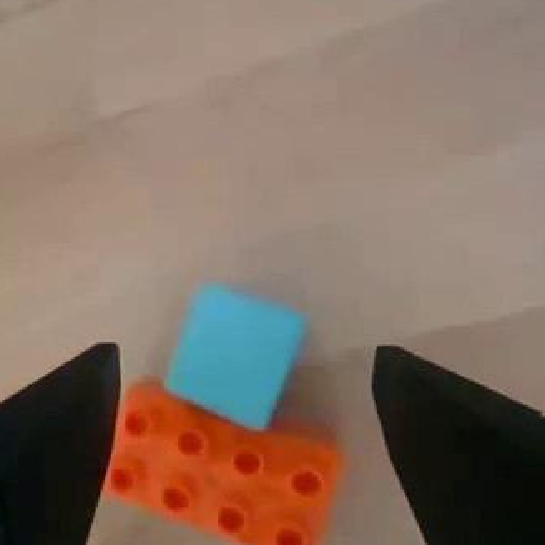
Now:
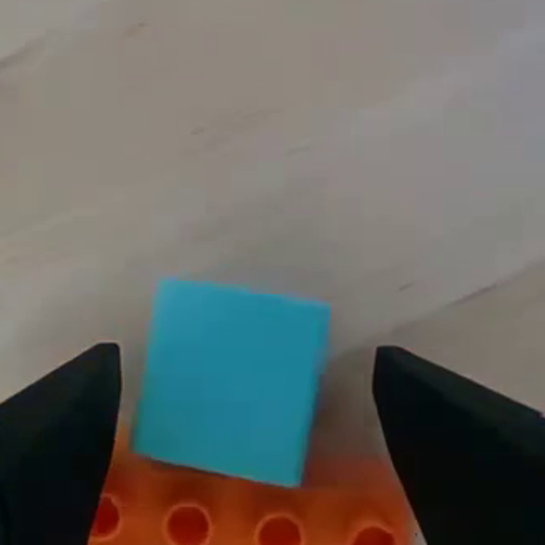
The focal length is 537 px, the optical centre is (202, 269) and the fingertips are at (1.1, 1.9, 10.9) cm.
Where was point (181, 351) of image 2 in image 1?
[207, 331]
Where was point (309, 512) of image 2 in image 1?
[270, 451]
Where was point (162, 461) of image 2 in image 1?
[181, 397]
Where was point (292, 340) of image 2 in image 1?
[277, 337]
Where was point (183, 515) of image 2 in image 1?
[188, 436]
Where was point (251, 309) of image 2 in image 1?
[256, 313]
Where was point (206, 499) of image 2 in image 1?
[204, 429]
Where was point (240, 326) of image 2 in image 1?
[247, 322]
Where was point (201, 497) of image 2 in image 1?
[201, 427]
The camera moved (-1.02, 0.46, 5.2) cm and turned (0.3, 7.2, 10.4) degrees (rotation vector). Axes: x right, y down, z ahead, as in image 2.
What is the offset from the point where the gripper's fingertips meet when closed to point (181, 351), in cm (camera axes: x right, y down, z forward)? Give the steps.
Same point in image 1: (207, 331)
Lens distortion: small
Without the rotation = (207, 331) rotated by (-0.3, -7.2, -10.4) degrees = (151, 338)
Disparity in x = 151 - 181 = -30 px
Pixels from centre = 151 - 202 = -51 px
Depth = (focal length * move right - pixels from centre * move ahead) / disparity = (537 * (-1.02) - (-51) * 5.2) / (-30) = (-547.74 - (-265.2)) / (-30) = -282.54 / (-30) = 9.4 cm
Right of the camera = (x - centre x) * depth / focal length = (181 - 202) * 9.4 / 537 = -0.4 cm
Down from the camera = (y - centre y) * depth / focal length = (351 - 269) * 9.4 / 537 = 1.4 cm
Offset = (right, down, depth) - fingertips = (-0.4, 1.4, 9.4) - (1.1, 1.9, 10.9) = (-1.5, -0.5, -1.5) cm
Would closing now pinch that exact spot? yes
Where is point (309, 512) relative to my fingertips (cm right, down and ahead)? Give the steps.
Same point in image 1: (270, 451)
Lens distortion: small
Without the rotation = (270, 451) rotated by (-0.3, -7.2, -10.4) degrees = (234, 443)
Disparity in x = 234 - 309 = -75 px
Pixels from centre = 234 - 202 = 32 px
Depth = (focal length * move right - pixels from centre * move ahead) / disparity = (537 * (-1.02) - 32 * 5.2) / (-75) = (-547.74 - 166.4) / (-75) = -714.14 / (-75) = 9.5 cm
Right of the camera = (x - centre x) * depth / focal length = (309 - 202) * 9.5 / 537 = 1.9 cm
Down from the camera = (y - centre y) * depth / focal length = (512 - 269) * 9.5 / 537 = 4.3 cm
Offset = (right, down, depth) - fingertips = (1.9, 4.3, 9.5) - (1.1, 1.9, 10.9) = (0.8, 2.4, -1.4) cm
Would closing now pinch that exact spot? no
